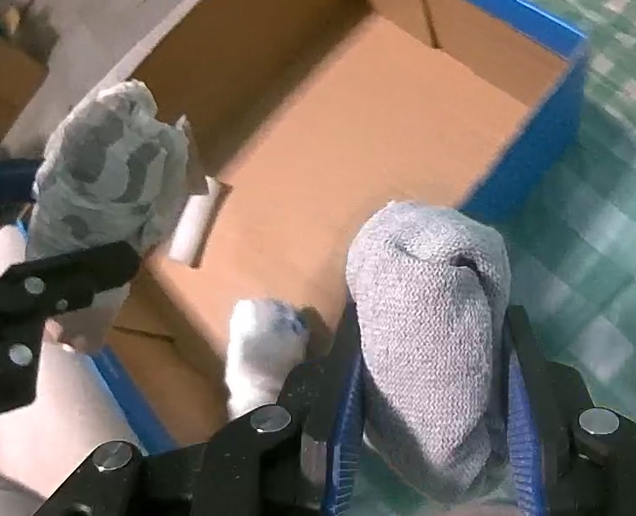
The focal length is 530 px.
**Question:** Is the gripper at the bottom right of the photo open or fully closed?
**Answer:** It is partly open, with its jaws on either side of a grey fabric bundle.

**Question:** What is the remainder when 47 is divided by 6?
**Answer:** The remainder is 5, because 6 times 7 is 42 and 47 minus 42 is 5.

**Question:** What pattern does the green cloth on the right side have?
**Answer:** A green and white check

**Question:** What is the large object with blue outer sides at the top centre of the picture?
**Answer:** An open cardboard box

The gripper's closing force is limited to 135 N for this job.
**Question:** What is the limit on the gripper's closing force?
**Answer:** 135 N

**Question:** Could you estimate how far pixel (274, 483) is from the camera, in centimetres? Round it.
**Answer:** 8 centimeters

